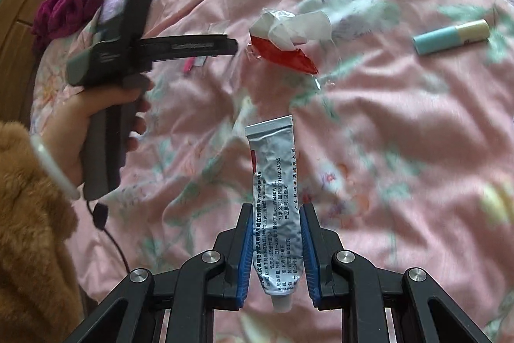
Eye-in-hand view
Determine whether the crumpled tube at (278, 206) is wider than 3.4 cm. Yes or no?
no
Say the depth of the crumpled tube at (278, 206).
4.2 in
